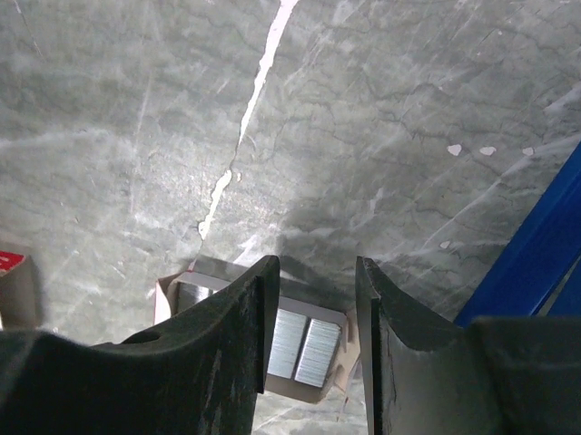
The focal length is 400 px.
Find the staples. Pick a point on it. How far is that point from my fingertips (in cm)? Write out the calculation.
Where the fingertips would meet: pixel (316, 265), depth ≈ 14.9 cm
Staples: pixel (306, 349), depth ≈ 16.3 cm
Forward = object depth − fingertip depth = 16.3 − 14.9 = 1.4 cm
Right of the fingertips ≈ -0.5 cm
Down from the fingertips ≈ 3.7 cm
Straight-line distance = √(forward² + right² + down²) = √(1.4² + (-0.5)² + 3.7²) = 4.0 cm
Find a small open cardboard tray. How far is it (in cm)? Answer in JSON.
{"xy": [166, 294], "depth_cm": 15.4}
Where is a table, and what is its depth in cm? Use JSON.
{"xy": [121, 136], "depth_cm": 14.4}
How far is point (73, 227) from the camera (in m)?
0.160
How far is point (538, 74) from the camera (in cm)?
12.3
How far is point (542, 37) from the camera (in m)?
0.119
